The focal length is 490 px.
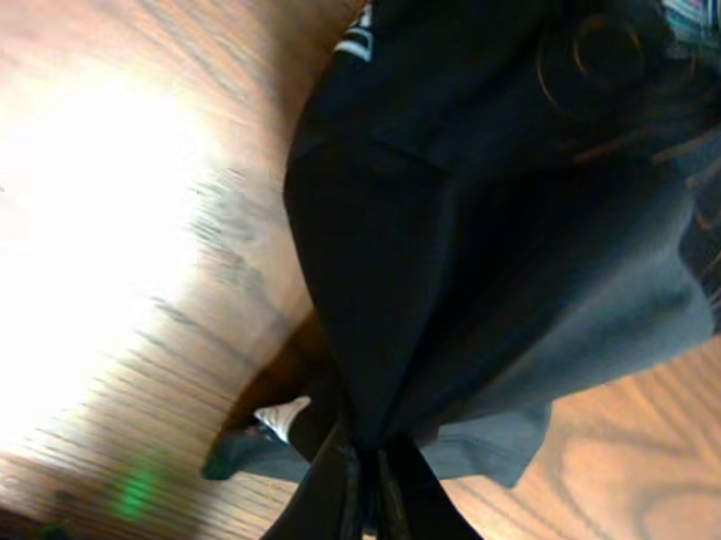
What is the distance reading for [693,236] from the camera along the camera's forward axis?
21.2 centimetres

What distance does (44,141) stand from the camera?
0.496 ft

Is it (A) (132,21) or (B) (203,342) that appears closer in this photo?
(A) (132,21)

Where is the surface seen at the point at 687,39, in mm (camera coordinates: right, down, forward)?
(119, -84, 175)

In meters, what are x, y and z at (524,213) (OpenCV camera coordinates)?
(0.062, -0.021, 0.184)

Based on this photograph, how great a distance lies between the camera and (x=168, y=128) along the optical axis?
15.7 centimetres

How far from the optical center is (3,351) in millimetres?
176

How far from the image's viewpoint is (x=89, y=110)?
0.150 m

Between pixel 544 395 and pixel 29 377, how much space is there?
0.208 meters

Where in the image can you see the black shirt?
[487, 285]

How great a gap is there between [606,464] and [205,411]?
21.8cm

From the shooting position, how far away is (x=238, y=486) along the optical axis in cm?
22.2

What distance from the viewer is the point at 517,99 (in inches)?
6.71

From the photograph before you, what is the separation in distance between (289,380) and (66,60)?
0.136m

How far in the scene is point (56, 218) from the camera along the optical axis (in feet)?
0.529

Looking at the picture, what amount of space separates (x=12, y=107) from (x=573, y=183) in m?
0.190

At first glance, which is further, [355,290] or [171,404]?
[171,404]
